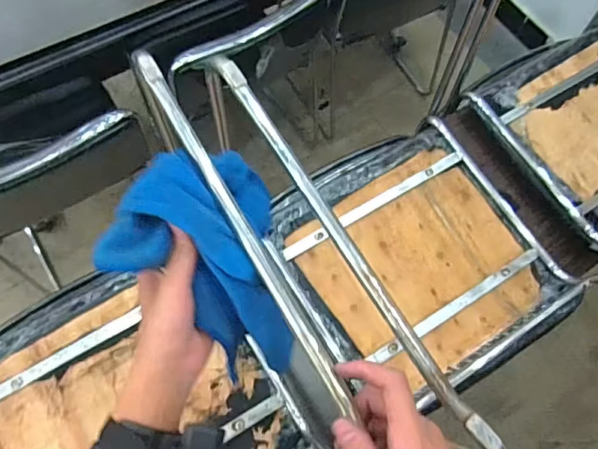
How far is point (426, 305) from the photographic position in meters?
0.821

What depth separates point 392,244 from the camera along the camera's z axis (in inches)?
33.54

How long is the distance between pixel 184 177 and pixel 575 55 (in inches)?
38.97

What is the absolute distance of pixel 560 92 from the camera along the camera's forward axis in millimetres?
1025

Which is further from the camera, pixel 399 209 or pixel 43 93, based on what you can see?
pixel 43 93

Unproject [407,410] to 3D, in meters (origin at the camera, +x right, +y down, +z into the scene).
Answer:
(0.075, 0.129, 0.339)

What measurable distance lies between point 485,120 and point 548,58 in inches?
8.70

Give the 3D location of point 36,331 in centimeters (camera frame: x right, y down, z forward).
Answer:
(-40.9, 16.7, 77.1)

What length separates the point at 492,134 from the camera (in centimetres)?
98.9

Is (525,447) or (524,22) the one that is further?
(524,22)

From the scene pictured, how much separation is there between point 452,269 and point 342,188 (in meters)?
0.242

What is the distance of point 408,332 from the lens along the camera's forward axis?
1.328 feet

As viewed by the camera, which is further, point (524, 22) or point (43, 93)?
point (524, 22)

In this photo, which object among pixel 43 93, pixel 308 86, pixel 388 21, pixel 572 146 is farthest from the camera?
pixel 388 21

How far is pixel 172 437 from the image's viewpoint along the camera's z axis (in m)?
0.407

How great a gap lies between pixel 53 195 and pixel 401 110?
4.437ft

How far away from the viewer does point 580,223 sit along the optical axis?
2.926 ft

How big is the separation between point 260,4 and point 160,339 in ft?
4.909

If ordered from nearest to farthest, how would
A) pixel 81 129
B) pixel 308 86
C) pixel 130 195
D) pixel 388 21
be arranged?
pixel 130 195 < pixel 81 129 < pixel 308 86 < pixel 388 21

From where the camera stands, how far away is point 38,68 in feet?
4.349

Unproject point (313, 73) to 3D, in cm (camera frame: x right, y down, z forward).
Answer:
(5.6, -58.6, 189.6)

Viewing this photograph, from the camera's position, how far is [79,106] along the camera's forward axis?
4.687 ft

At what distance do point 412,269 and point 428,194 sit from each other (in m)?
0.159
